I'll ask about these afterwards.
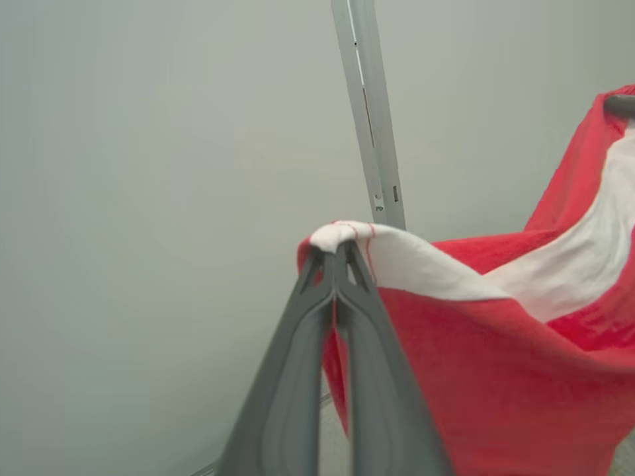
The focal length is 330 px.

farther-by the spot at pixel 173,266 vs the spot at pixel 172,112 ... 7.5 cm
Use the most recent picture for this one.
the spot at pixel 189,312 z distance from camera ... 54.3 cm
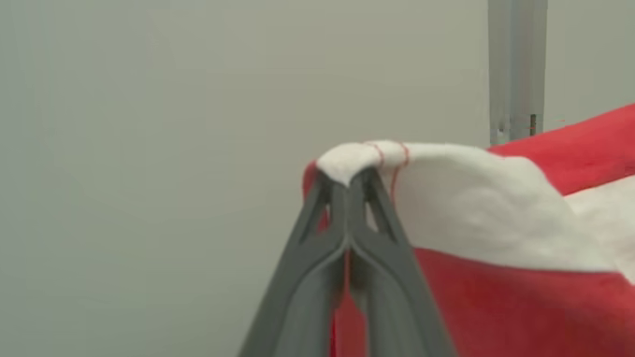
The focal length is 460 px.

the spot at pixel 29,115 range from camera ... 36.2 cm
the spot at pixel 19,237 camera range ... 39.6 cm
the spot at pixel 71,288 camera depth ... 42.7 cm
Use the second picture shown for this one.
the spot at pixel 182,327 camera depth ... 47.5 cm
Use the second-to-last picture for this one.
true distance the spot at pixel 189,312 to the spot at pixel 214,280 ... 6.8 cm
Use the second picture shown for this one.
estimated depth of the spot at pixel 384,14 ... 40.6 cm
